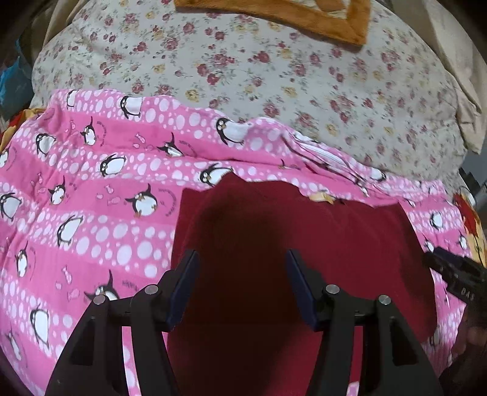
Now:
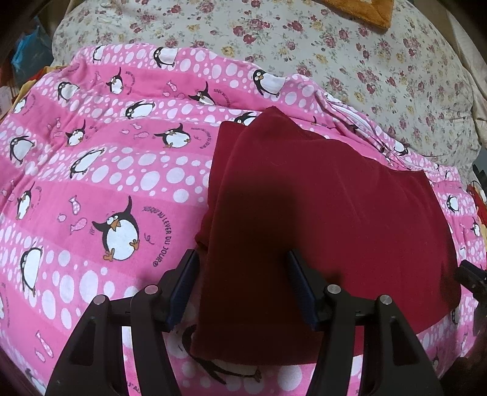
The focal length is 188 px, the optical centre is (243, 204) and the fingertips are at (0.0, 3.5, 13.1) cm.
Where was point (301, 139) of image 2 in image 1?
[259, 202]
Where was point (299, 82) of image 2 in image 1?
[263, 127]
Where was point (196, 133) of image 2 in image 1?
[163, 195]
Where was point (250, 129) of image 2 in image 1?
[206, 202]
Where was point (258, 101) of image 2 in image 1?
[223, 151]
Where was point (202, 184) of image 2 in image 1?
[168, 257]
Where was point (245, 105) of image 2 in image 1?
[211, 155]
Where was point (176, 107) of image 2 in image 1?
[145, 162]
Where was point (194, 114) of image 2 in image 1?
[162, 170]
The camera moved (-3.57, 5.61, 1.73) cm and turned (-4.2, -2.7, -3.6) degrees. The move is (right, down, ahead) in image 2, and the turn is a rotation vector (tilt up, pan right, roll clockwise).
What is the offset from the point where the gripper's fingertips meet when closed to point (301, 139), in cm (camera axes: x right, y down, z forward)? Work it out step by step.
Match in image 1: (259, 202)
Lens distortion: too large to triangulate
Depth ≈ 18.1 cm
Right of the camera ≈ 6.0 cm
Down from the camera ≈ -6.8 cm
Offset = (right, down, depth) - fingertips = (6.0, -6.8, 18.1) - (0.0, 3.5, 13.1) = (6.0, -10.3, 5.0) cm
Would the fingertips close on that exact spot? no
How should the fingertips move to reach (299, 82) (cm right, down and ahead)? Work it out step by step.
Match in image 1: (263, 127)
Lens distortion: too large to triangulate
Depth ≈ 23.8 cm
Right of the camera ≈ 8.6 cm
Down from the camera ≈ -18.9 cm
Offset = (right, down, depth) - fingertips = (8.6, -18.9, 23.8) - (0.0, 3.5, 13.1) = (8.6, -22.4, 10.7) cm
Would the fingertips close on that exact spot? no
